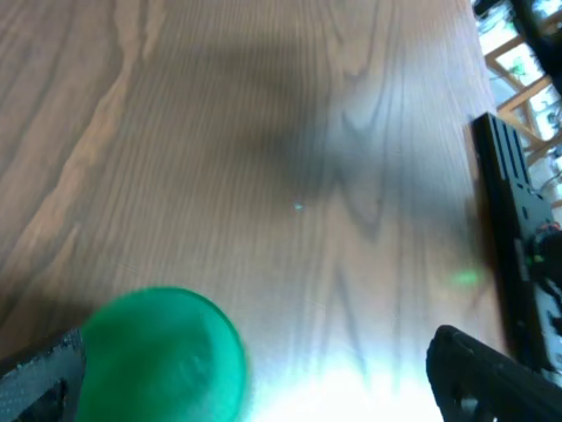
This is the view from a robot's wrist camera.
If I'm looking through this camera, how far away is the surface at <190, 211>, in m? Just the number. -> 0.244
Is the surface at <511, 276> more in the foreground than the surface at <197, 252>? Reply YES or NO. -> NO
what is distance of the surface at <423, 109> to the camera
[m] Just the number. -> 0.449
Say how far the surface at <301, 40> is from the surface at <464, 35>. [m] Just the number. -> 0.355
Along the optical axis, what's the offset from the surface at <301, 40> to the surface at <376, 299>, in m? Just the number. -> -0.082
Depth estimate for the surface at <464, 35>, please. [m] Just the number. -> 0.601
